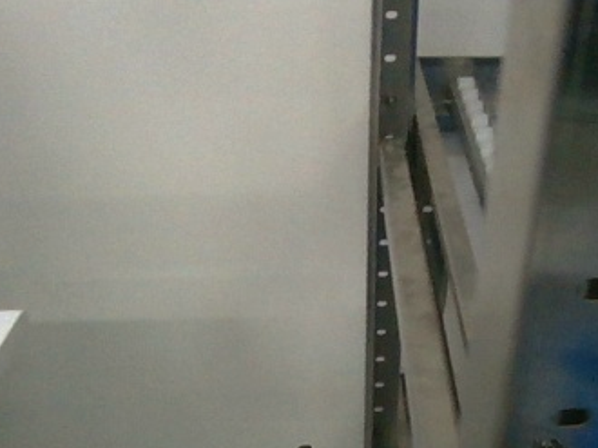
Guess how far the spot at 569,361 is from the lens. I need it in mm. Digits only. 224
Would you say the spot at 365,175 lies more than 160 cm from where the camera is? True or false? False
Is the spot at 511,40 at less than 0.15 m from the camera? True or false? False
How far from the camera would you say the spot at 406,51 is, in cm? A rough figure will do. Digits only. 83
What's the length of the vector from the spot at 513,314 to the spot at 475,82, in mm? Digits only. 789
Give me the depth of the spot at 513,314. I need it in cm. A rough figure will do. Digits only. 22
